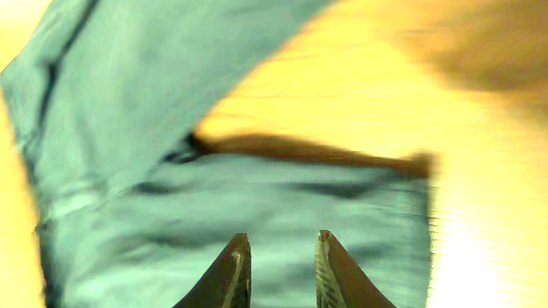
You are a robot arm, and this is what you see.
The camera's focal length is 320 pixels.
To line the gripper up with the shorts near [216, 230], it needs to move 5.2 cm left.
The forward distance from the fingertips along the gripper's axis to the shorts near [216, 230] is 12.8 cm.
